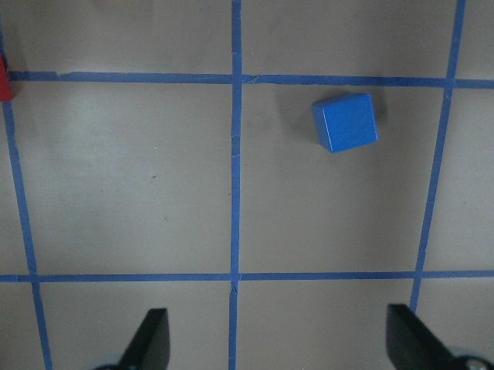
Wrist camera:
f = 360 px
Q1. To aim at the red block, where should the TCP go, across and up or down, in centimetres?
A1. Left 26.8 cm, up 13.0 cm.

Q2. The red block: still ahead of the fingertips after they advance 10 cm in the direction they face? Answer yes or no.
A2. Yes.

